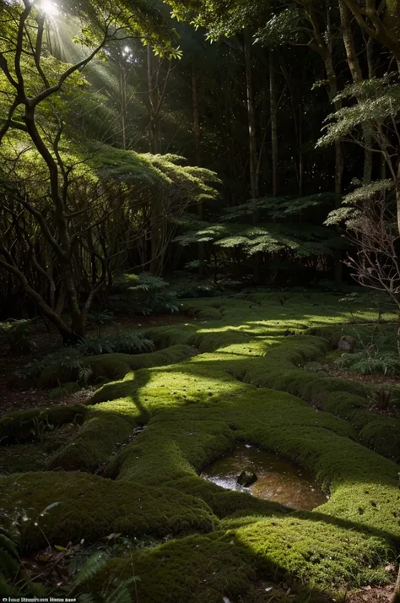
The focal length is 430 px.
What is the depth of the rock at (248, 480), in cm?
356.6
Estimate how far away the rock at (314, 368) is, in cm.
648.0
